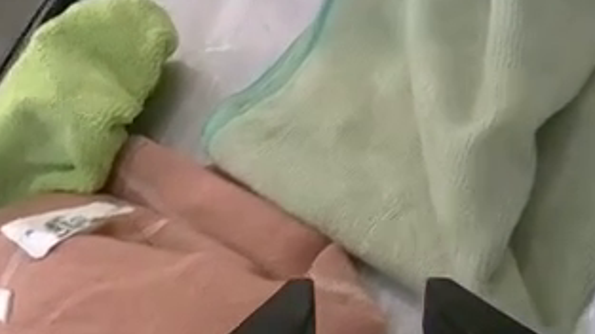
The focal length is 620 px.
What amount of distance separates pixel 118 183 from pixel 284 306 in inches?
10.29

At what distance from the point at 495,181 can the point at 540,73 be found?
5.1cm

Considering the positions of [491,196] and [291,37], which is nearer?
[491,196]

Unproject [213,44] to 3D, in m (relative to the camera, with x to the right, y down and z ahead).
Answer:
(-0.054, -0.079, 0.408)

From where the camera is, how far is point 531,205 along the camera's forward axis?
24.2cm

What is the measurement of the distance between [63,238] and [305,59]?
0.543ft

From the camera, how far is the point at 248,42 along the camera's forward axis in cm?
39.3

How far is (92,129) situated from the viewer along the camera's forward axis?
318mm

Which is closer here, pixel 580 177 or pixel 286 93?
pixel 580 177

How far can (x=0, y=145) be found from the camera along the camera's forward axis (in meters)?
0.33

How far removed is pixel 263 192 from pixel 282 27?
0.14 metres

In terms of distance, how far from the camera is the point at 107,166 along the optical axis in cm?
32.9

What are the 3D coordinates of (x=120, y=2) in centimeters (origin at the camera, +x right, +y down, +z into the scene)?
(-10.4, -9.7, 37.3)

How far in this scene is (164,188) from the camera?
314mm

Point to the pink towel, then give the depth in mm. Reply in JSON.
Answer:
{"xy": [116, 321], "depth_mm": 217}

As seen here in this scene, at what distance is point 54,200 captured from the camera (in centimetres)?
31.1

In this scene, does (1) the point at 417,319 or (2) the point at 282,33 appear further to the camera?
(2) the point at 282,33

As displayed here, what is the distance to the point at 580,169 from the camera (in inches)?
9.55
